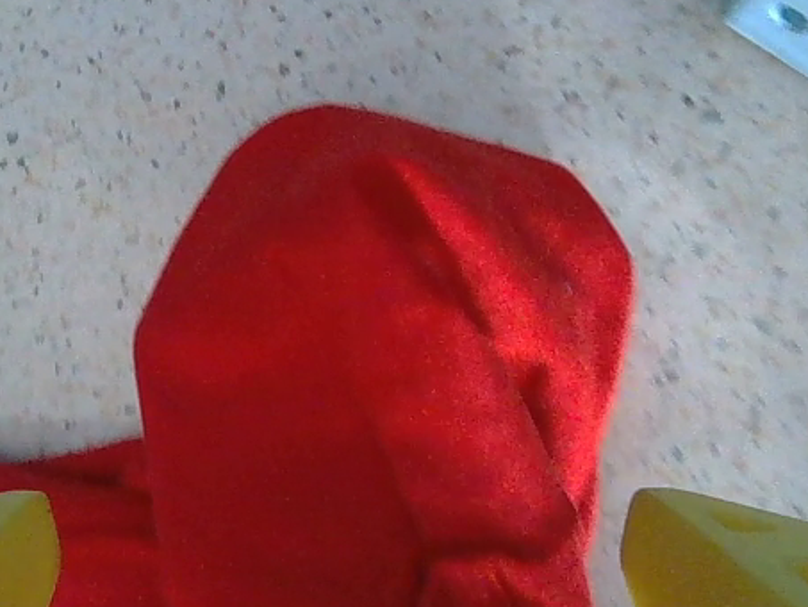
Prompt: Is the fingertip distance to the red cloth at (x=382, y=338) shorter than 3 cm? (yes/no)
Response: No.

